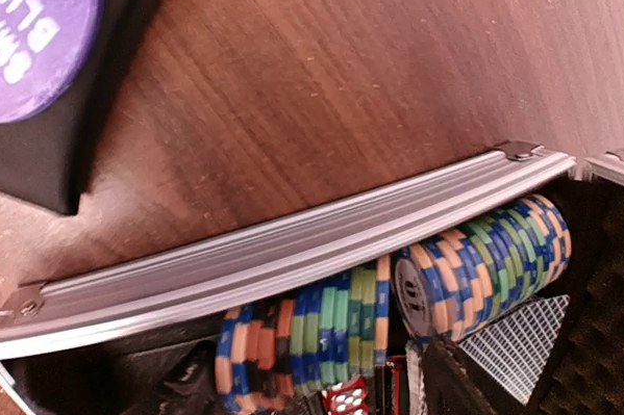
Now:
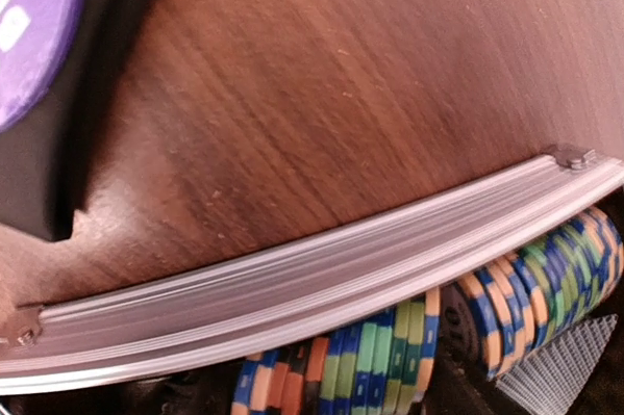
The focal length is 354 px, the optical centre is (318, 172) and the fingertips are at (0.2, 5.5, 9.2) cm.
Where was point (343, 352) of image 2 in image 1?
[307, 312]
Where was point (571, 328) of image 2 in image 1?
[522, 306]
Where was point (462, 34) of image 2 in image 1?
[416, 43]
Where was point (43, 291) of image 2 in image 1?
[46, 269]
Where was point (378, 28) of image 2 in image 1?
[341, 39]
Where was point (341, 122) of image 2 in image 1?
[308, 118]
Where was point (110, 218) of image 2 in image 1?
[111, 200]
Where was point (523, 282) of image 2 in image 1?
[471, 259]
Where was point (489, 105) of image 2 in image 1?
[442, 105]
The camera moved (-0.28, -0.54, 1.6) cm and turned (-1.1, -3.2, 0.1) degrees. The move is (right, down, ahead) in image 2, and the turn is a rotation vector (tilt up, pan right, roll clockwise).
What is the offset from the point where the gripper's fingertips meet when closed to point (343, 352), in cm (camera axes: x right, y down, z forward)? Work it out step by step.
In image 1: (307, 312)
Lens distortion: too large to triangulate
Depth ≈ 6.6 cm
Right of the camera ≈ 0.5 cm
Down from the camera ≈ 3.7 cm
From the fingertips = (right, down, depth) − fingertips = (0.5, 3.7, 6.6) − (0.2, 5.5, 9.2) = (0.3, -1.8, -2.6) cm
Would the fingertips close on that exact spot? no
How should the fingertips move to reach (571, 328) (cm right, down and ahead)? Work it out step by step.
In image 1: (522, 306)
Lens distortion: too large to triangulate
Depth ≈ 8.8 cm
Right of the camera ≈ 8.4 cm
Down from the camera ≈ 5.2 cm
From the fingertips = (right, down, depth) − fingertips = (8.4, 5.2, 8.8) − (0.2, 5.5, 9.2) = (8.2, -0.3, -0.4) cm
Would the fingertips close on that exact spot? no
